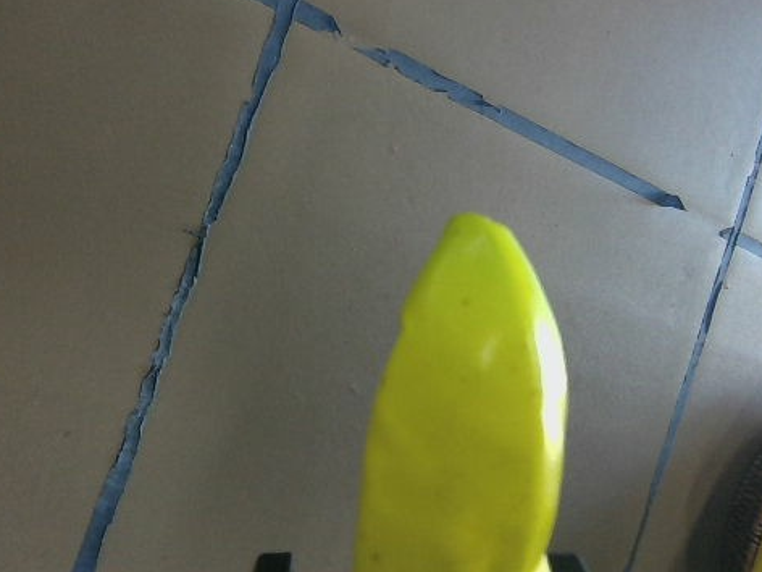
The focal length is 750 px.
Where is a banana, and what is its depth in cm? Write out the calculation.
Position in the image: (465, 440)
Edges: (379, 390), (565, 408)
Span in pixels = √((565 − 379)² + (408 − 390)²) = 187 px
True span ≈ 3.5 cm
Distance = focal length × true span ÷ span in pixels = 750 × 3.5 ÷ 187 = 14.0 cm
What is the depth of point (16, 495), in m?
0.30
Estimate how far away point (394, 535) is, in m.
0.14
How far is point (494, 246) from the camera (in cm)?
14.7
